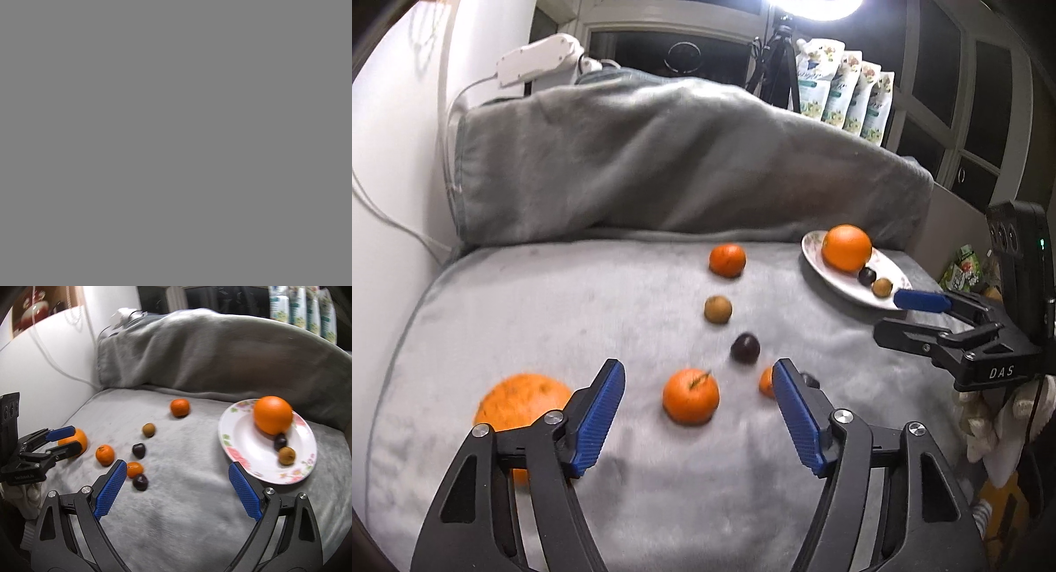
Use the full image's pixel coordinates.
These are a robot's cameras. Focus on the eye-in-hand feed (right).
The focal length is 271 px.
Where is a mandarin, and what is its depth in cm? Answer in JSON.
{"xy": [690, 396], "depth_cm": 15.7}
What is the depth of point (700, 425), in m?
0.167
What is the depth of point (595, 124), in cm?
23.4
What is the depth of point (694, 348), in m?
0.220
